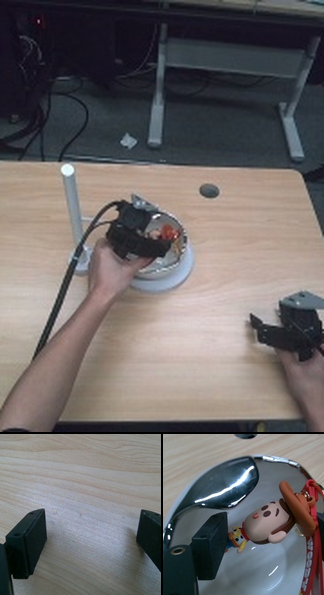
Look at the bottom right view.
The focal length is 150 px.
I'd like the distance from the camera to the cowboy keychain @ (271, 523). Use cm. Around 8.4 cm.
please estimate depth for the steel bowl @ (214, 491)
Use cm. 7.4 cm.
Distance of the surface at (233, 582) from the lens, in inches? The surface at (233, 582) sits about 6.3 in away.
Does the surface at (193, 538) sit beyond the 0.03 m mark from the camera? Yes
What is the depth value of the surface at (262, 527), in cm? Its depth is about 8.5 cm.
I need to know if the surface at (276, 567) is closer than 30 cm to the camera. Yes
